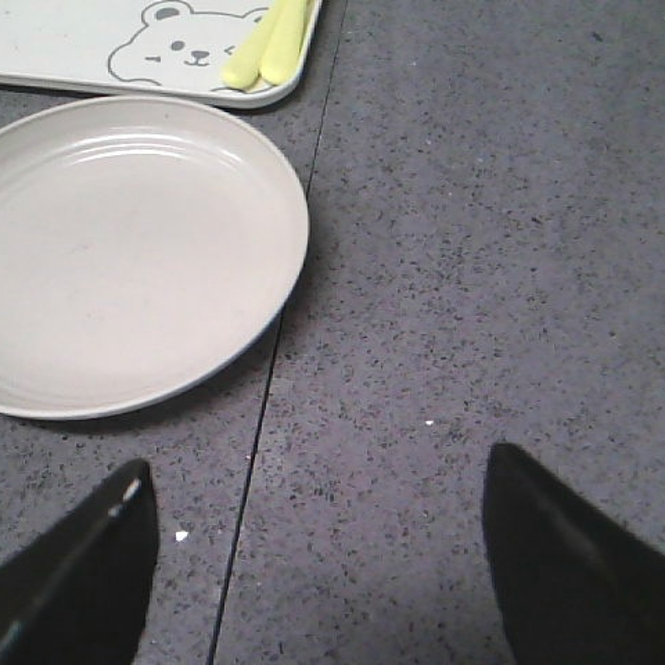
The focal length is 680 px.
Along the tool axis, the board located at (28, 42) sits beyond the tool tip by 0.393 m.
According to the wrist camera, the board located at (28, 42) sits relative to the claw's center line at 0.081 m up.
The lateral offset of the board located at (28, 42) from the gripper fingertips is 0.196 m left.
